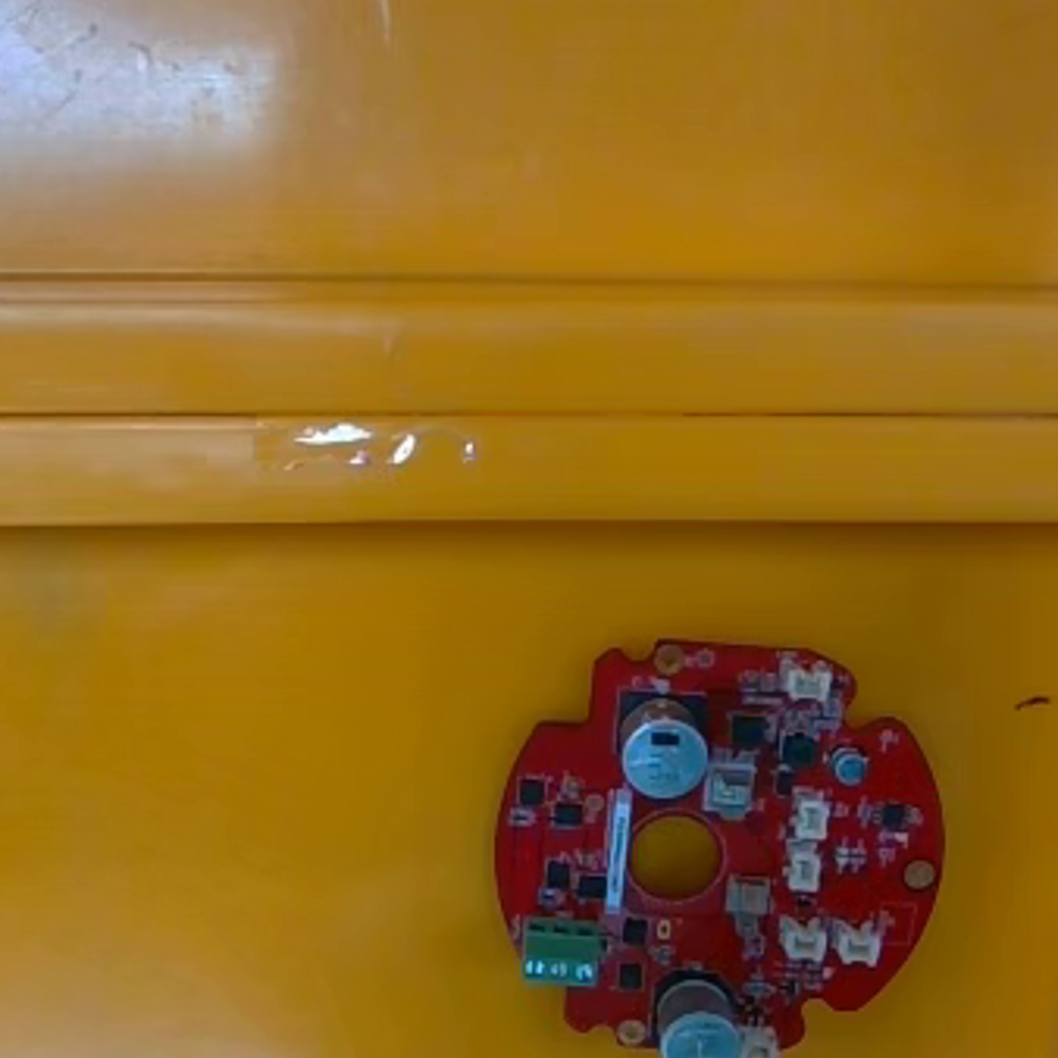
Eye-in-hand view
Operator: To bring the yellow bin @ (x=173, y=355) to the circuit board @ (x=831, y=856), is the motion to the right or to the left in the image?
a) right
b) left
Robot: a
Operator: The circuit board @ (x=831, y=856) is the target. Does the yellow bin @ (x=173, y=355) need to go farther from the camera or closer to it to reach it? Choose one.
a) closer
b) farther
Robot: b
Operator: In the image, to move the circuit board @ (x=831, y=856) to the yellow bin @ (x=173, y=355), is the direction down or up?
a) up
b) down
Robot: a
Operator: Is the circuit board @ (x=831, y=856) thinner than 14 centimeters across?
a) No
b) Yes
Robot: b
